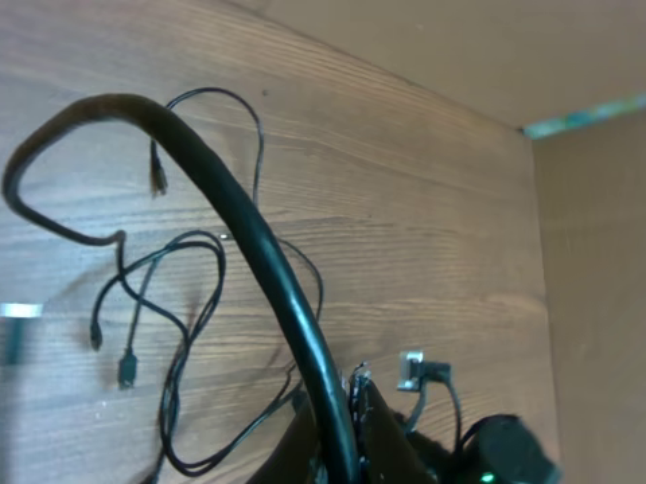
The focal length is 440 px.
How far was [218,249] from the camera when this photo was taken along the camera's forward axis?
0.499m

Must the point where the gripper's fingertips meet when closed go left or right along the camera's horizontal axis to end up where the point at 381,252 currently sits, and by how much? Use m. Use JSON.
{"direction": "right", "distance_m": 0.084}

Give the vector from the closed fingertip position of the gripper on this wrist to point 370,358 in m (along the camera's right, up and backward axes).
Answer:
(0.064, -0.132, -0.525)

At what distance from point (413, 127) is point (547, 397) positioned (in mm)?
658

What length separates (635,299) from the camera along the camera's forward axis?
0.828 meters

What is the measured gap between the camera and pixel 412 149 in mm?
732

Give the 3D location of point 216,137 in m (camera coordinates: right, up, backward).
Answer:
(-0.123, 0.121, -0.515)

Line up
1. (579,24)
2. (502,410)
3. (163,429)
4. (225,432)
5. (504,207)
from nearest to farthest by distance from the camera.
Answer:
(163,429), (225,432), (579,24), (502,410), (504,207)

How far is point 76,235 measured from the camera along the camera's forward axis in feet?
1.366

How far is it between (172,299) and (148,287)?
27 millimetres

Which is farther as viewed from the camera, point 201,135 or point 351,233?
point 351,233

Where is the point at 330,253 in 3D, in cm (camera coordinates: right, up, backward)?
(1.1, -1.5, -59.8)

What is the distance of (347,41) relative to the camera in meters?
0.637

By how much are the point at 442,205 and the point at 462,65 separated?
0.234 m

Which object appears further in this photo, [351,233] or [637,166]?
[637,166]

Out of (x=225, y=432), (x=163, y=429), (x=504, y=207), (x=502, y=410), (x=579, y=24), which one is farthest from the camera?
(x=504, y=207)

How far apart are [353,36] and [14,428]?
594mm

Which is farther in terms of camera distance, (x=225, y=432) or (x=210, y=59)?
(x=210, y=59)

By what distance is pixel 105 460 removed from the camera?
1.338 ft

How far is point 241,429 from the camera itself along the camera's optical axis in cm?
49.1

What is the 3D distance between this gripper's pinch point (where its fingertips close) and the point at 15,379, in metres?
0.391

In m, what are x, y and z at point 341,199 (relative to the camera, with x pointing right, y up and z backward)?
(0.027, 0.060, -0.622)

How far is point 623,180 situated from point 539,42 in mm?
403

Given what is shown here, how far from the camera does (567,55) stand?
0.678 meters

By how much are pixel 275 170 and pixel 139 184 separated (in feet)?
0.546

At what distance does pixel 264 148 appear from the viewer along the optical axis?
1.816ft

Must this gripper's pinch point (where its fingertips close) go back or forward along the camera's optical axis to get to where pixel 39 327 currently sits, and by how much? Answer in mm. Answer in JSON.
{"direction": "forward", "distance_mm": 296}
